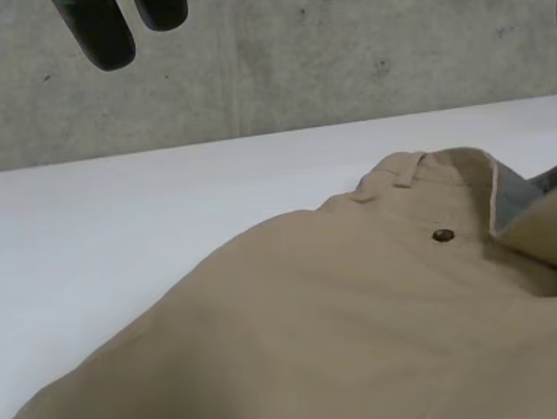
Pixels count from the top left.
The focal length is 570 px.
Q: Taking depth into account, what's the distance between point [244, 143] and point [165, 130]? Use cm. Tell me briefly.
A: roughly 9.8 cm
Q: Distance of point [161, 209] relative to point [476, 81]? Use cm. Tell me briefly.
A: approx 54.0 cm
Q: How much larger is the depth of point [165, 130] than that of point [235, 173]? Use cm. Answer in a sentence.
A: Point [165, 130] sits 10.5 cm further back.
